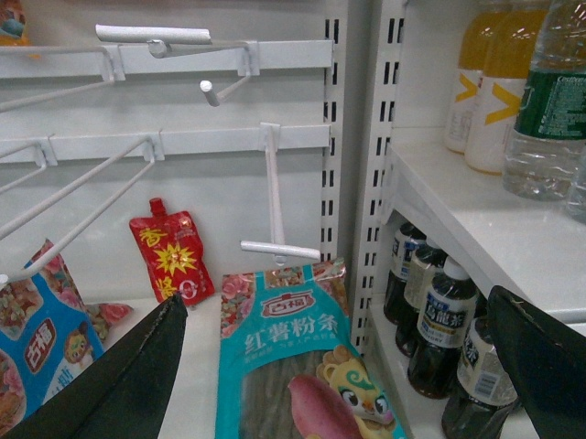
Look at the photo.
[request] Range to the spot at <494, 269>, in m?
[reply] 0.273
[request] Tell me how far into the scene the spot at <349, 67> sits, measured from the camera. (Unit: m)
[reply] 0.490
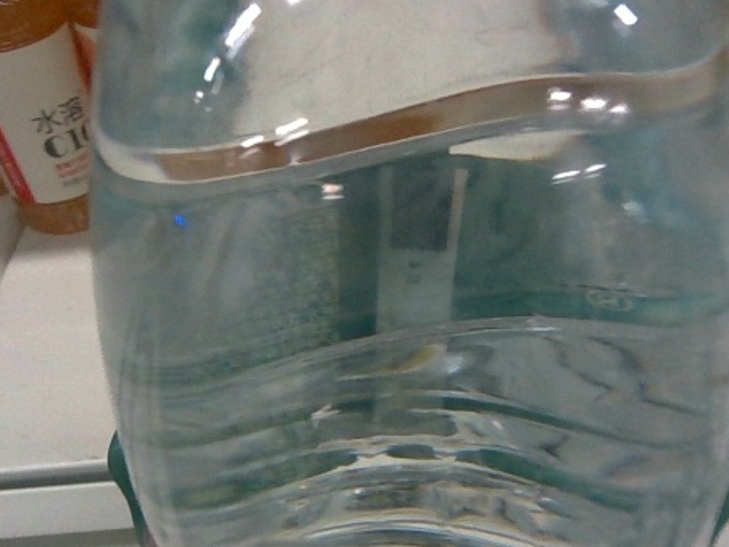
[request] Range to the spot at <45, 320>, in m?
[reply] 0.316
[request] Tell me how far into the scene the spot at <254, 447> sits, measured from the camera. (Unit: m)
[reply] 0.091
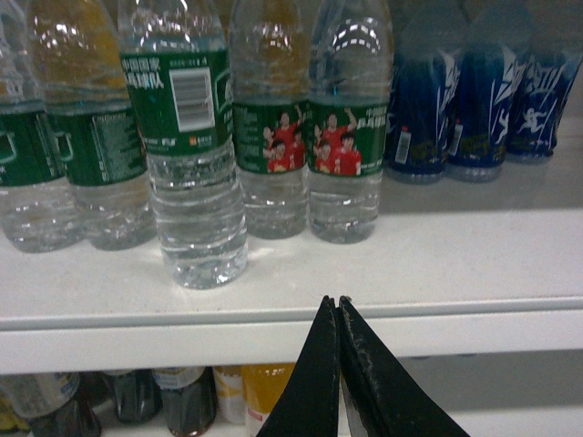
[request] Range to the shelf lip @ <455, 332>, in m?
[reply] 0.246
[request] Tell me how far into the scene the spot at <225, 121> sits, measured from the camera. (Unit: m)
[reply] 0.220
